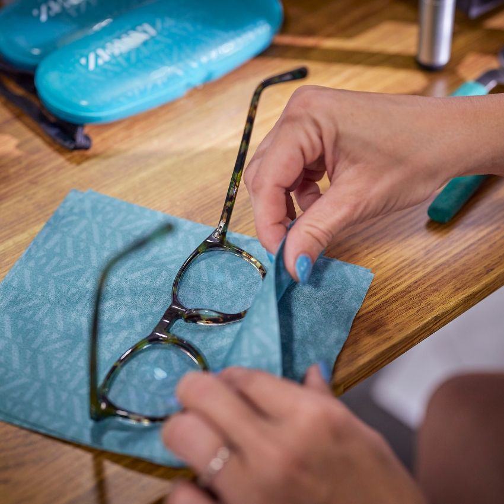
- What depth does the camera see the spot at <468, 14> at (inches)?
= 25.4
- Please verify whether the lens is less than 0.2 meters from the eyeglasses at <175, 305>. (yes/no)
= no
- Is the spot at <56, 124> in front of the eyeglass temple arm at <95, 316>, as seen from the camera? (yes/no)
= no
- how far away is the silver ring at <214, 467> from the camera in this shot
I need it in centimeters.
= 36.1
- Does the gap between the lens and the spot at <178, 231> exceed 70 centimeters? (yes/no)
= no
